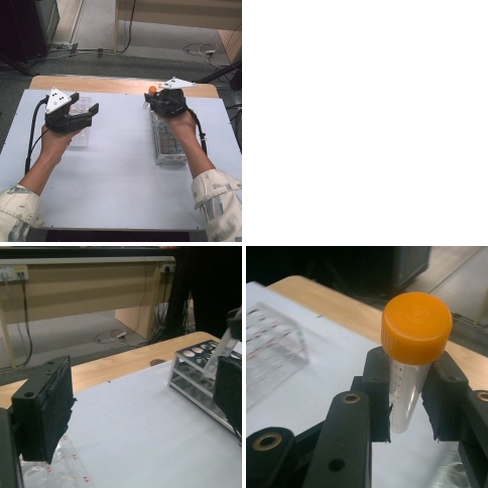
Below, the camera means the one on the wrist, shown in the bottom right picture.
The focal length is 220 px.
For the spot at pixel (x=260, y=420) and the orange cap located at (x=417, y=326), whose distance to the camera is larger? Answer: the spot at pixel (x=260, y=420)
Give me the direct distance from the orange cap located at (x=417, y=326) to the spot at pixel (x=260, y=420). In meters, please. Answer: approx. 0.274 m
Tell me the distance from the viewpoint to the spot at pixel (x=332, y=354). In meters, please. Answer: approx. 0.350 m
